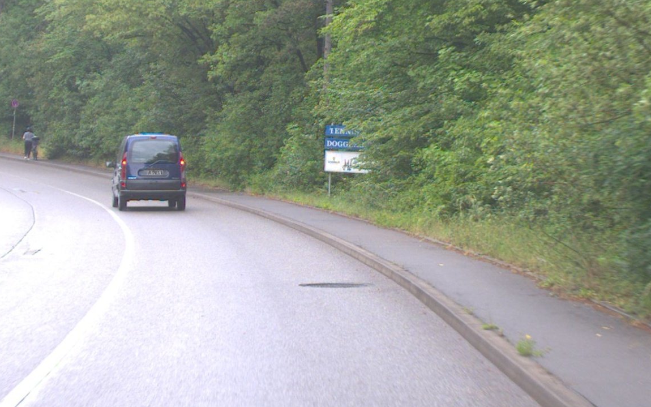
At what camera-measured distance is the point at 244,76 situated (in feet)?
193

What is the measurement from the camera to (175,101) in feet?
244

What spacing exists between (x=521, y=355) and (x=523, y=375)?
1.63 feet

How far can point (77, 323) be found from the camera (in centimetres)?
1707

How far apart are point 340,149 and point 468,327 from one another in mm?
36742

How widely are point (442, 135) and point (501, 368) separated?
70.8ft

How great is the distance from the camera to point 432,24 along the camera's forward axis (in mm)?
36639

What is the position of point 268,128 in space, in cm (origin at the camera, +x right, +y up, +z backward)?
(-175, 229, -5939)

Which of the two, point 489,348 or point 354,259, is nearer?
point 489,348

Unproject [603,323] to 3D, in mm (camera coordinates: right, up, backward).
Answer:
(2282, -982, -16022)

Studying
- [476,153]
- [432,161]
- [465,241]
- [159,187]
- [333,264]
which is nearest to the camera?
[333,264]

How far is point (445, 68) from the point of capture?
39.4 meters

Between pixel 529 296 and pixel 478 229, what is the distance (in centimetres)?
904

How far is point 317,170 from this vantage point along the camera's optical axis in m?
52.2

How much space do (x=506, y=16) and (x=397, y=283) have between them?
13636 mm

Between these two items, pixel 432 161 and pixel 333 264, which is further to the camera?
pixel 432 161

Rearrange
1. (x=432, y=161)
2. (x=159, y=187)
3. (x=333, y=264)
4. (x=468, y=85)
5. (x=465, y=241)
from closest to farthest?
(x=333, y=264), (x=465, y=241), (x=468, y=85), (x=432, y=161), (x=159, y=187)

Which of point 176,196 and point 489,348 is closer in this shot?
point 489,348

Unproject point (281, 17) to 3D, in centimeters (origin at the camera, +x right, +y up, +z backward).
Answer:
(-125, 521, -5461)

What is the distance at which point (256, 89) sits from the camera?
204ft

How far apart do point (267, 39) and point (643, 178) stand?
135 ft

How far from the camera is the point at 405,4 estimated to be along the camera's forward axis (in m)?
36.8

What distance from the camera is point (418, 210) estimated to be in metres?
36.7
